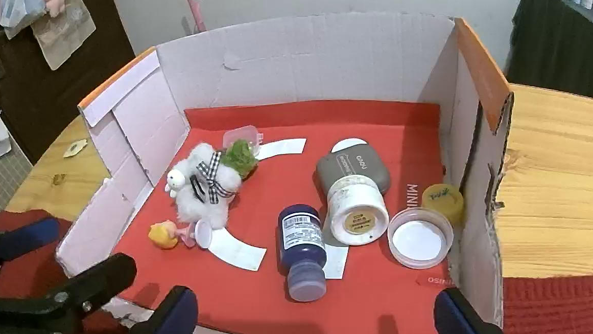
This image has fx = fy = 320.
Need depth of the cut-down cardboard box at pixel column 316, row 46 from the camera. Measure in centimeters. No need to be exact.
About 24 cm.
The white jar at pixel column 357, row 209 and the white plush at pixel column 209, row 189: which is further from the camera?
The white plush.
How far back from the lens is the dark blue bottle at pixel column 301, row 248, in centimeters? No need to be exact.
About 18 cm.
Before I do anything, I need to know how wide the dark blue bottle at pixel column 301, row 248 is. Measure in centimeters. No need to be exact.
About 3 cm.
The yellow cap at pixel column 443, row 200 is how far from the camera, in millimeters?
About 199 mm.
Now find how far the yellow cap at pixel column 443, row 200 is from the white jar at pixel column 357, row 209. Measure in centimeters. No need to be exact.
About 6 cm.
